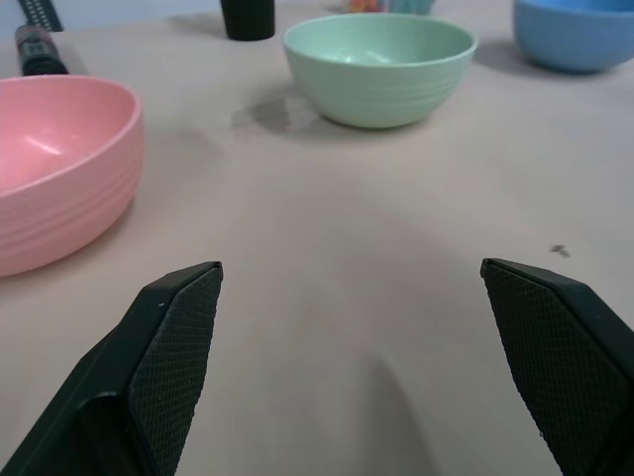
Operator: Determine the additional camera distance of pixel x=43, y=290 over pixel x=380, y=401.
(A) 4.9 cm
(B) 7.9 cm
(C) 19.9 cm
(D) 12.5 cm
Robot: (A) 4.9 cm
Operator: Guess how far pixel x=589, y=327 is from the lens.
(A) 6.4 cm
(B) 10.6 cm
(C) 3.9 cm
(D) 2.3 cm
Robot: (A) 6.4 cm
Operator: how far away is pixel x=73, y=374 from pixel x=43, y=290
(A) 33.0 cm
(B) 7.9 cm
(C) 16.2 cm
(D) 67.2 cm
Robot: (C) 16.2 cm
